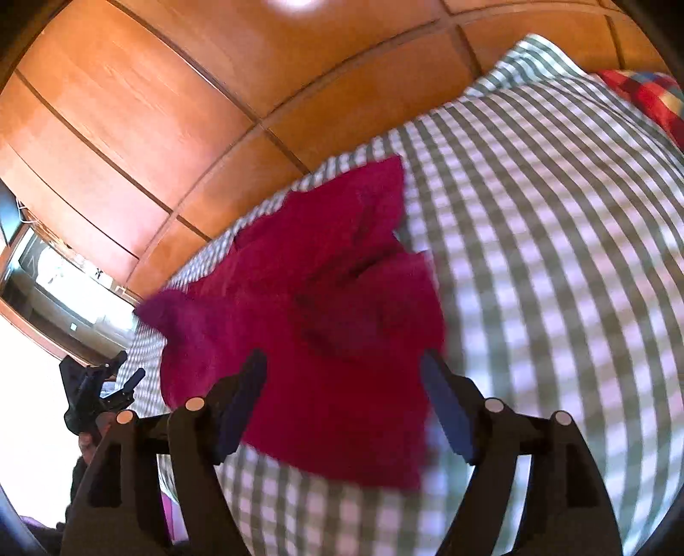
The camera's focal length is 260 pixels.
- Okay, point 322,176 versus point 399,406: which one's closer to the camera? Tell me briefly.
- Point 399,406, by the look of it.
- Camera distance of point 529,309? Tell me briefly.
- Close to 139 mm.
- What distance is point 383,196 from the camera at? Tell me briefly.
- It's 263 mm away.
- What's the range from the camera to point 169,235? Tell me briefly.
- It's roughly 691 mm from the lens.
